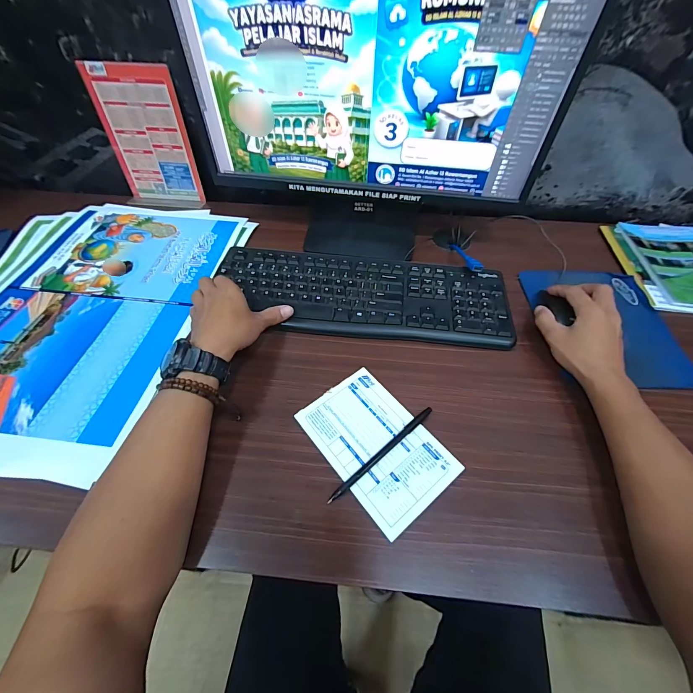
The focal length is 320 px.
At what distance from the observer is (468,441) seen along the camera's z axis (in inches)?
14.32

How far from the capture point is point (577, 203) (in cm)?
62.6

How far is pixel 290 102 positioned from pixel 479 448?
510 millimetres

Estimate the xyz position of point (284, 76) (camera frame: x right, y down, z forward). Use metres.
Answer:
(-0.081, -0.351, 0.421)

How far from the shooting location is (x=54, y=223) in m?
0.606

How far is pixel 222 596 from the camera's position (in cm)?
90.2

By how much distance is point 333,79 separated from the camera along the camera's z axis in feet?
1.366

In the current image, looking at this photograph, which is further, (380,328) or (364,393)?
(380,328)

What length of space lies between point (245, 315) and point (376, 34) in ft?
1.188

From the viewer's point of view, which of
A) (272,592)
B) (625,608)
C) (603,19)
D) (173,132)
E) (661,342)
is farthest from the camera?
(173,132)

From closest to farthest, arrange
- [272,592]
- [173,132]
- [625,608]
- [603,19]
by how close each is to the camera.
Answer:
1. [625,608]
2. [603,19]
3. [272,592]
4. [173,132]

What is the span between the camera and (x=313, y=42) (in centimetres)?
39.2

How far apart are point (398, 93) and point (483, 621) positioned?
752 millimetres

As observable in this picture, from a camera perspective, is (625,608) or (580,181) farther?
(580,181)

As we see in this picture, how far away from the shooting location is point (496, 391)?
39.9 centimetres

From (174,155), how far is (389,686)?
125.8cm

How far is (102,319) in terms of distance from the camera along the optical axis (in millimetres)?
462

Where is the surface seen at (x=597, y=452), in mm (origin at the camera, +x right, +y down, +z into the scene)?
(271, 114, 350)

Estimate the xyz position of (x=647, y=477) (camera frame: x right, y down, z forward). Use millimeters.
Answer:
(280, 121, 301)

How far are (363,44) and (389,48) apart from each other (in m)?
0.031

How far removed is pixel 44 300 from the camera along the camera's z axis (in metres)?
0.483

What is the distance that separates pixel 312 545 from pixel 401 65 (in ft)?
1.796

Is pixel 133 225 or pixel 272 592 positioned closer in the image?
pixel 272 592
